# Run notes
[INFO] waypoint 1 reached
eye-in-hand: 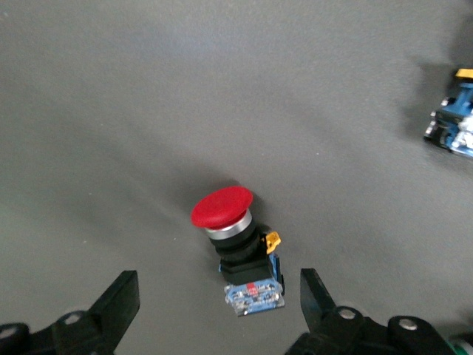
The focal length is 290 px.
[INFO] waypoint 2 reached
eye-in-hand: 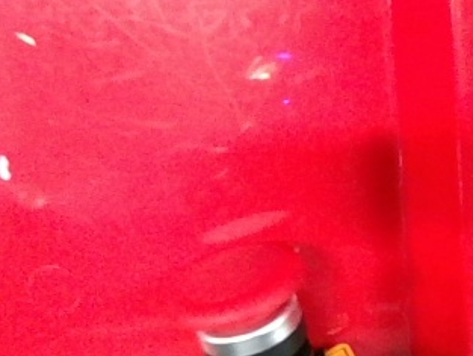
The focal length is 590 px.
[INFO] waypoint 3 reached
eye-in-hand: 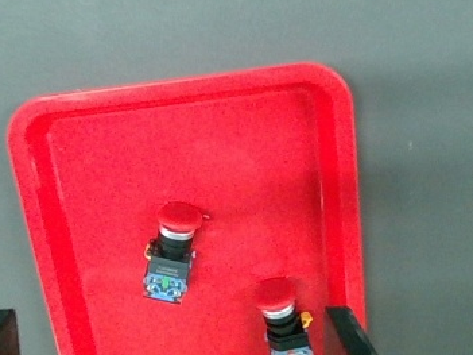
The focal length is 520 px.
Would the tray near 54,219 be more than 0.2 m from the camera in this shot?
Yes
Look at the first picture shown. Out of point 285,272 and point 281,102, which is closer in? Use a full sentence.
Checking point 285,272 against point 281,102, the one with less depth is point 281,102.
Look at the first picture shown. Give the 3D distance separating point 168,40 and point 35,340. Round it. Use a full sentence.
In the real scene, point 168,40 and point 35,340 are separated by 0.15 m, point to point.
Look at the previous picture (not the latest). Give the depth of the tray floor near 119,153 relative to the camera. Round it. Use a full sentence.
From the lens, the tray floor near 119,153 is about 0.17 m away.
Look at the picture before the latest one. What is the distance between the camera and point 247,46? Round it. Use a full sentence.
From the lens, point 247,46 is about 0.16 m away.
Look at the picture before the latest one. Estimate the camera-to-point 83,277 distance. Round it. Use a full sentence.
Relative to the camera, point 83,277 sits at a depth of 0.18 m.
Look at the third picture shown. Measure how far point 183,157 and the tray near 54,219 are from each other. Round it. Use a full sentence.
As the crow flies, point 183,157 to the tray near 54,219 is 0.12 m.
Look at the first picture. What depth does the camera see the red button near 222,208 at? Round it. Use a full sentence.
The red button near 222,208 sits 0.16 m from the camera.
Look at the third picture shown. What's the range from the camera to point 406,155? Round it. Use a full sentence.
The camera sees point 406,155 at a depth of 0.43 m.
